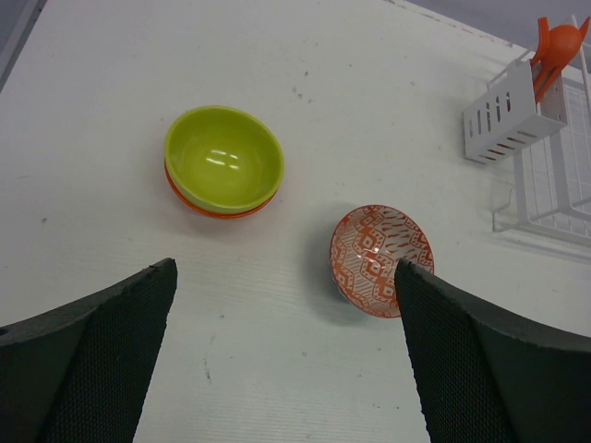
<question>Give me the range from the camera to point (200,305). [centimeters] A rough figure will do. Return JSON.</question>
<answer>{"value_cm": 35}</answer>
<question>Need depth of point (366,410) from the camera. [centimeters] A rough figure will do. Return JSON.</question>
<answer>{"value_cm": 37}</answer>
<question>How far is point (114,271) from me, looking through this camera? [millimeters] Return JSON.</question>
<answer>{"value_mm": 341}</answer>
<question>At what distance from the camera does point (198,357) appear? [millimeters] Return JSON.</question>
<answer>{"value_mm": 338}</answer>
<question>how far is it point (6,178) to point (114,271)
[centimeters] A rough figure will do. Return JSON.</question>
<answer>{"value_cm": 14}</answer>
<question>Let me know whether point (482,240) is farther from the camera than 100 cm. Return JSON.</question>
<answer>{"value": false}</answer>
